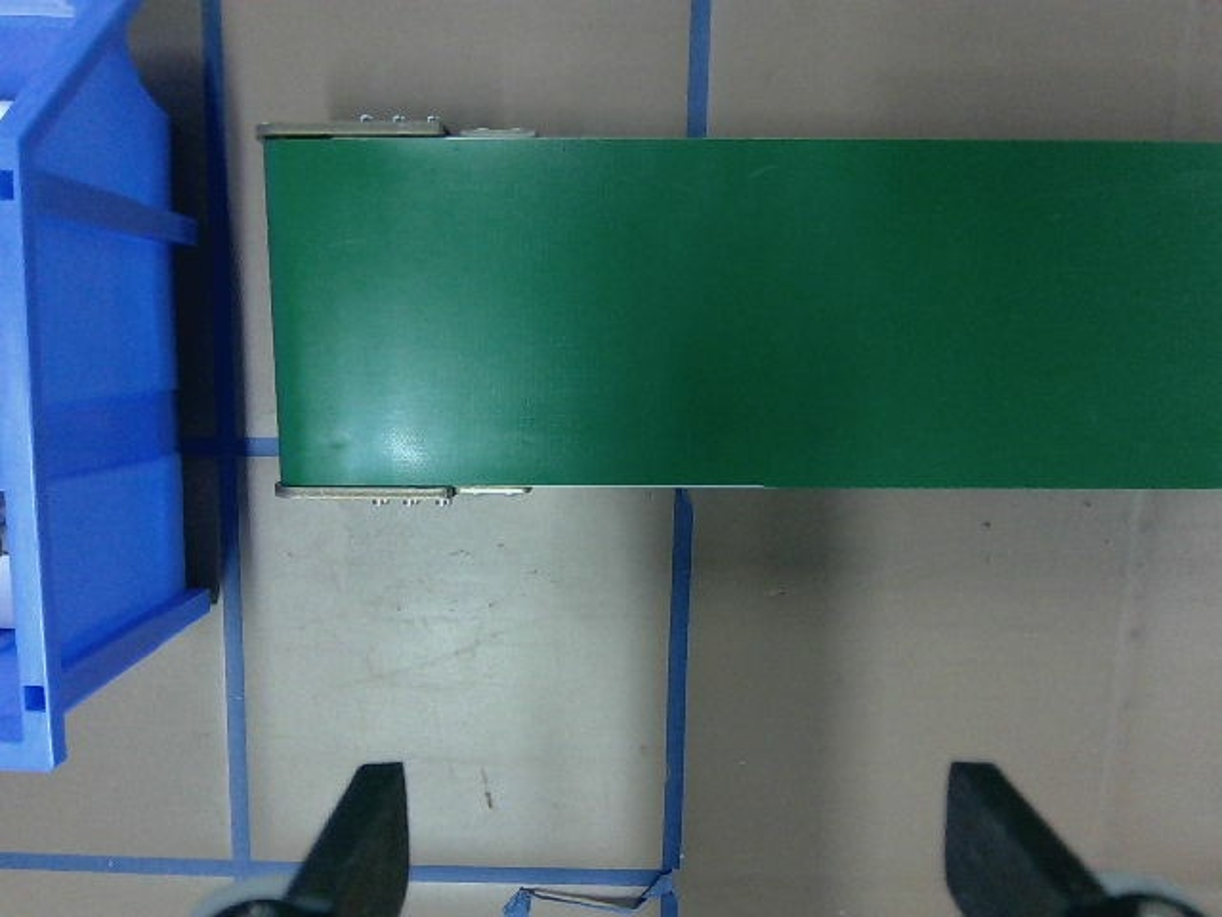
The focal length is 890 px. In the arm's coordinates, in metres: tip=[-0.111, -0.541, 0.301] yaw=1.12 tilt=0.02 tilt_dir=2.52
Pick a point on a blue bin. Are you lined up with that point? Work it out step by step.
Blue bin: pixel (90, 476)
Spot straight below the gripper: (642, 519)
Offset right in the picture ≈ -0.235 m
Offset up in the picture ≈ 0.037 m
Picture right, in the arm's axes = (cos(yaw), sin(yaw)) = (cos(1.12), sin(1.12)) = (0.436, 0.900)
Picture up, in the arm's axes = (-sin(yaw), cos(yaw)) = (-0.900, 0.436)
Move = offset right · picture right + offset up · picture up = -0.235 · (0.436, 0.900) + 0.037 · (-0.900, 0.436) = (-0.136, -0.195) m
Goal = tip + move = (-0.111, -0.541) + (-0.136, -0.195) = (-0.247, -0.736) m
Distance to move = √((-0.136)² + (-0.195)²) = 0.238 m
Lined up (within 0.02 m)? 0.238 ≥ 0.02, so no
